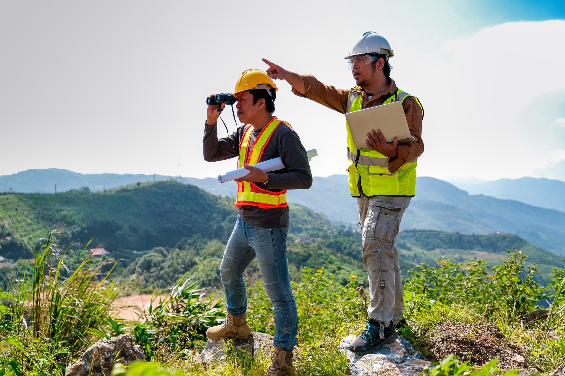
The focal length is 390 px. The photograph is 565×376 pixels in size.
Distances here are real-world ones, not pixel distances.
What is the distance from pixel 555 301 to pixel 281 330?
1.81 metres

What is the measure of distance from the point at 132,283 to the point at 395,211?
434 cm

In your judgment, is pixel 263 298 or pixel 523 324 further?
pixel 263 298

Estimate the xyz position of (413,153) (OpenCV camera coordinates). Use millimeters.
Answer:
(824, -220, 2432)

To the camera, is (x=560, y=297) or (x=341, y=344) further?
(x=560, y=297)

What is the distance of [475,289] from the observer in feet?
14.3

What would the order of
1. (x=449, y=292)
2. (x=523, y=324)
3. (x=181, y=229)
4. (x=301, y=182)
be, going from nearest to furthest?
(x=301, y=182) → (x=523, y=324) → (x=449, y=292) → (x=181, y=229)

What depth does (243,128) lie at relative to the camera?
3.00 metres

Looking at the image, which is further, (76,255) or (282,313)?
(76,255)

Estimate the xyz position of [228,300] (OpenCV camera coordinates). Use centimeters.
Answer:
(-40, 85, 293)

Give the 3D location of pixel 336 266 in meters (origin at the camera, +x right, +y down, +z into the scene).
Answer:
(1.60, 2.34, 11.57)

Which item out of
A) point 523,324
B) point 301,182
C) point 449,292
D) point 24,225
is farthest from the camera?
point 24,225

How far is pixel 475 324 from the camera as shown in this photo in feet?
9.95

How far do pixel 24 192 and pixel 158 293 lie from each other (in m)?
77.7

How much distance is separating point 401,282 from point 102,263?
9.76 feet

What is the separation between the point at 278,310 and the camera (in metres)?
2.58

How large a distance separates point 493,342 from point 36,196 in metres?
76.9

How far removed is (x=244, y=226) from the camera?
265 cm

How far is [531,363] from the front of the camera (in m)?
2.54

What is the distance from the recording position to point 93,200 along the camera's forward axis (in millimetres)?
72438

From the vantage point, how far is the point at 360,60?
2.68 meters

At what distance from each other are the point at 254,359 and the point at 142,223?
73.7 metres

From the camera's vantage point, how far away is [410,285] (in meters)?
4.43
